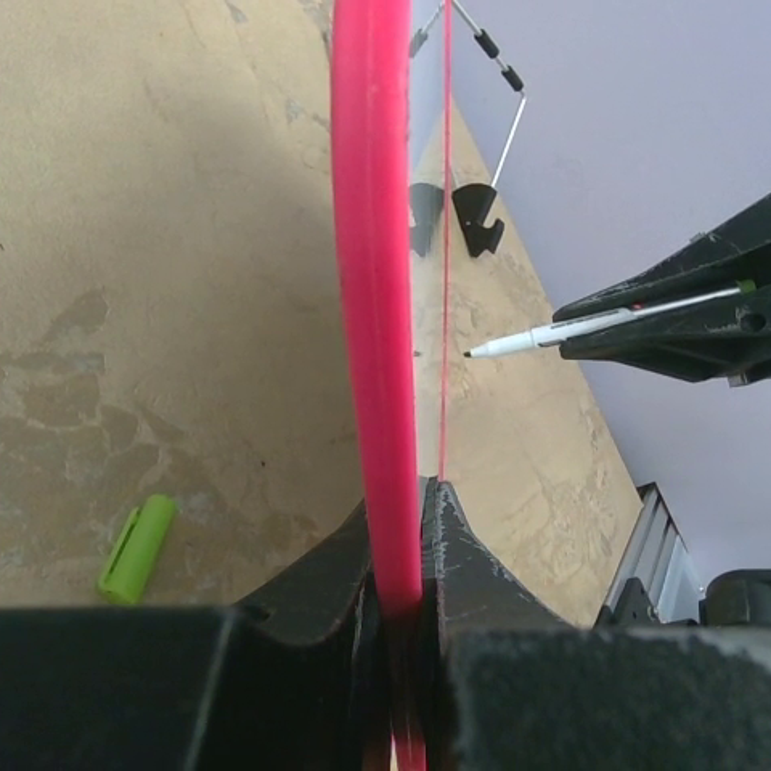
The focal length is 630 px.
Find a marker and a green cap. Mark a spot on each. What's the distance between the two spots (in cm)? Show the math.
Marker: at (546, 336), depth ≈ 28.2 cm
Green cap: at (134, 558), depth ≈ 22.4 cm
Offset in the image plane ≈ 17.9 cm
Depth offset = 28.2 − 22.4 = 5.8 cm
Distance = √(offset in the image plane² + depth offset²) = √(17.9² + 5.8²) = 18.8 cm
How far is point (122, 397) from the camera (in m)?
0.25
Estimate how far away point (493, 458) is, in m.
0.48
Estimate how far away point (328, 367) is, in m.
0.36
